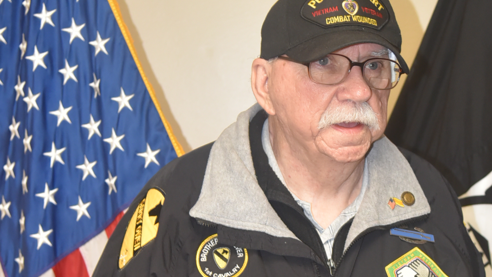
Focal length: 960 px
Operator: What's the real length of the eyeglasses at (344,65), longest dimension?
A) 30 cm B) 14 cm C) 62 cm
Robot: B)
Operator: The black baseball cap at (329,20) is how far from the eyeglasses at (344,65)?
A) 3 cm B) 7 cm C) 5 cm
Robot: B)
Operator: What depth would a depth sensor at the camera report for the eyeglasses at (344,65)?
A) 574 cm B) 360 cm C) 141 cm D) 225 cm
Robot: C)
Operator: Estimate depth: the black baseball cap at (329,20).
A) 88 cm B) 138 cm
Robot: B)
